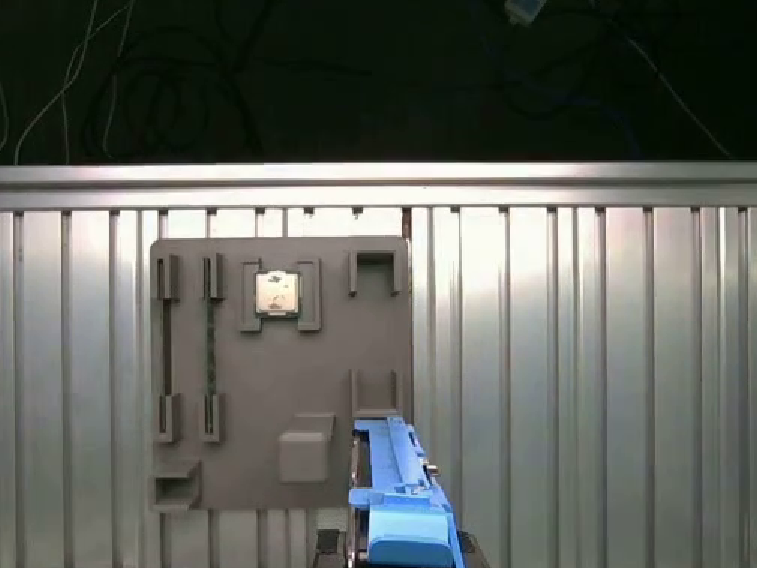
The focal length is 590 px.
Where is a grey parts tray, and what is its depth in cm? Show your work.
Location: (281, 334)
Endpoints: (280, 238), (283, 506)
Span in pixels = √((283 − 280)² + (506 − 238)²) = 268 px
Actual span ≈ 21.4 cm
Distance = focal length × actual span ÷ span in pixels = 590 × 21.4 ÷ 268 = 47.1 cm
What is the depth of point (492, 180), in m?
0.483
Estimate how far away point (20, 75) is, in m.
1.299
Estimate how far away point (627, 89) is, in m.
1.311
